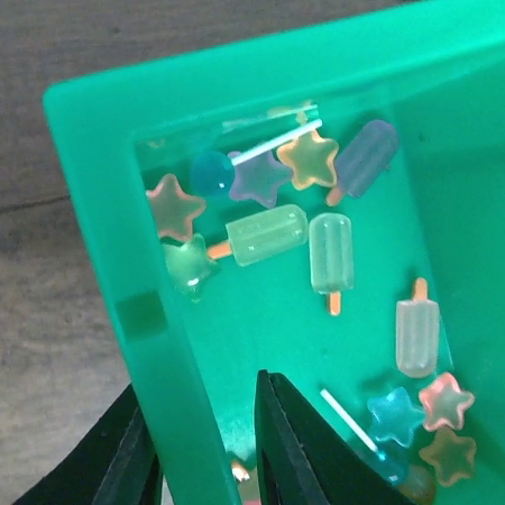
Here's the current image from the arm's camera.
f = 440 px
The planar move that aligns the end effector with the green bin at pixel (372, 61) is 0.027 metres to the right and 0.068 metres up.
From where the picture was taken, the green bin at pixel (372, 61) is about 0.073 metres away.
